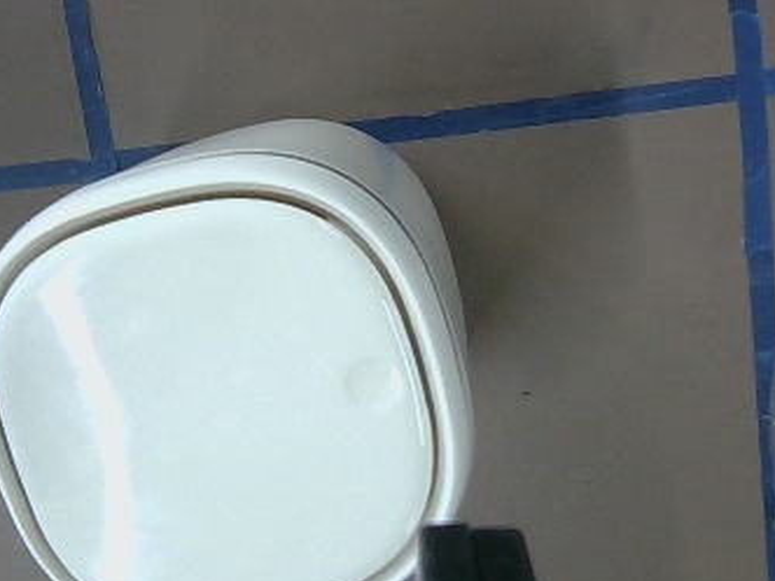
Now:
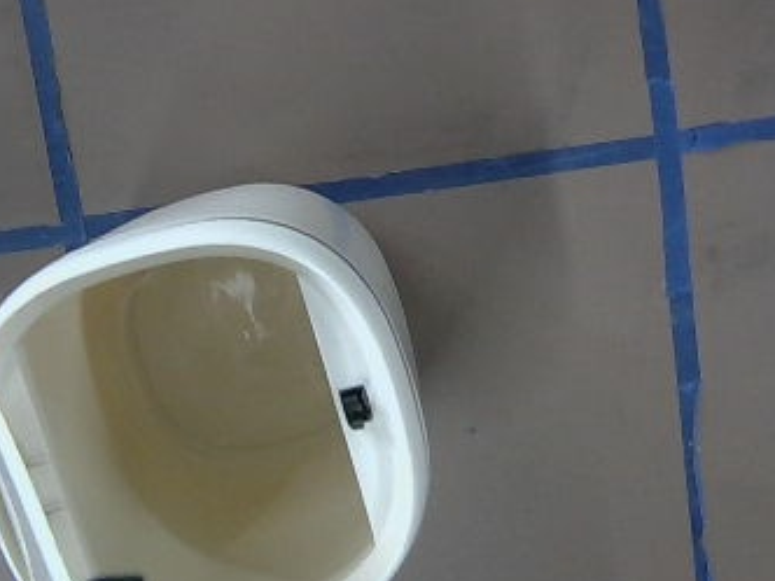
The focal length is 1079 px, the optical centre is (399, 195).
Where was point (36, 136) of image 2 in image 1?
[64, 65]
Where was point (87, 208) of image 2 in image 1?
[119, 142]
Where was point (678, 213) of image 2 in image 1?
[760, 162]
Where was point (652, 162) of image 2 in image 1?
[733, 104]
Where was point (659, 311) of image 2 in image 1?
[735, 270]
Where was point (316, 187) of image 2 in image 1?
[361, 125]
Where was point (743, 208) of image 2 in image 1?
out of view
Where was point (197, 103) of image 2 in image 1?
[235, 32]
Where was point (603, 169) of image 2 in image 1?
[678, 111]
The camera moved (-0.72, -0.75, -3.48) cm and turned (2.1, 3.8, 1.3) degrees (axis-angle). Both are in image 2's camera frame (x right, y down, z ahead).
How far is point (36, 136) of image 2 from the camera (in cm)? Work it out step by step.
Same point in image 1: (64, 65)
Lens distortion: small
Corrected for the turn = (64, 65) rotated by (-2.1, -3.8, -1.3) degrees = (-17, 111)
Shift in x = -17 − 36 = -53 px
Pixels from centre = -17 − 399 = -416 px
Depth = (focal length × move right − pixels from centre × move ahead) / shift = (1079 × (-0.72) − (-416) × (-3.48)) / (-53) = (-776.88 − 1447.68) / (-53) = -2224.56 / (-53) = 42.0 cm
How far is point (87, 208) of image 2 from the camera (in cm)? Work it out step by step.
Same point in image 1: (119, 142)
Lens distortion: small
Corrected for the turn = (119, 142) rotated by (-2.1, -3.8, -1.3) degrees = (41, 188)
Shift in x = 41 − 87 = -46 px
Pixels from centre = 41 − 399 = -358 px
Depth = (focal length × move right − pixels from centre × move ahead) / shift = (1079 × (-0.72) − (-358) × (-3.48)) / (-46) = (-776.88 − 1245.84) / (-46) = -2022.72 / (-46) = 44.0 cm
